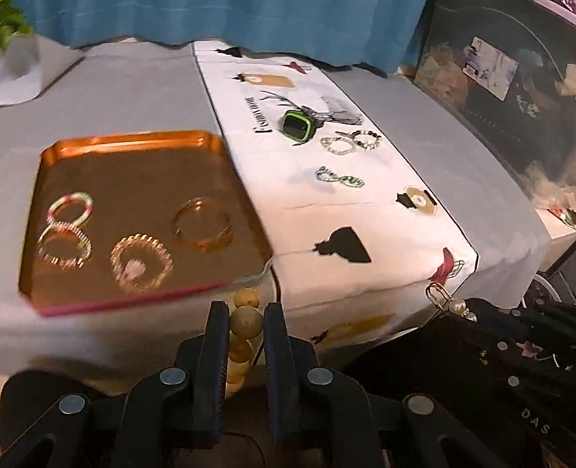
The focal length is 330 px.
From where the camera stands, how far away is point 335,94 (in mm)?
686

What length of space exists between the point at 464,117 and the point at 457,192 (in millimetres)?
378

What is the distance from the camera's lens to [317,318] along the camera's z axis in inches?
14.51

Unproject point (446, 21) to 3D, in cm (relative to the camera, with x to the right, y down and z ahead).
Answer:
(47.5, -59.2, 72.7)

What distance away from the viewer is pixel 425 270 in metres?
0.400

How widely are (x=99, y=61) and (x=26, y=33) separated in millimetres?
205

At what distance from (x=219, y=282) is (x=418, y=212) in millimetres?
322

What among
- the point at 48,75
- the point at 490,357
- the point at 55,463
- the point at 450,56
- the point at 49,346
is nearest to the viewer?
the point at 55,463

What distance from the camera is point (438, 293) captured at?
21.3 cm

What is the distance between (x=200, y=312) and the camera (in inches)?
11.53

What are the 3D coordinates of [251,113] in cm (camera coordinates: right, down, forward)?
(-5.8, -20.5, 53.8)

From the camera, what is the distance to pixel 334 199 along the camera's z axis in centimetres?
43.6

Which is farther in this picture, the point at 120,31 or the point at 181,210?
the point at 120,31

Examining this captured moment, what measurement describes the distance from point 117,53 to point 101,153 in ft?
1.324

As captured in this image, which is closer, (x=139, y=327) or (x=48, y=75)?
(x=139, y=327)

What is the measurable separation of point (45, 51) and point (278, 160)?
0.489 meters

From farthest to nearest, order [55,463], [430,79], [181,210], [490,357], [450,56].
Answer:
[430,79]
[450,56]
[181,210]
[490,357]
[55,463]

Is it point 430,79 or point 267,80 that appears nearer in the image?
point 267,80

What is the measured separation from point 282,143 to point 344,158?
10.1 cm

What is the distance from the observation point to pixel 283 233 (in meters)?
0.372

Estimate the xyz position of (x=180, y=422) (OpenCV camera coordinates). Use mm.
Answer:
(-23, 43, 63)

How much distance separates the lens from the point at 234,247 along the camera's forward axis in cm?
34.1

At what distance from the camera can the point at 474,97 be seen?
0.719 metres
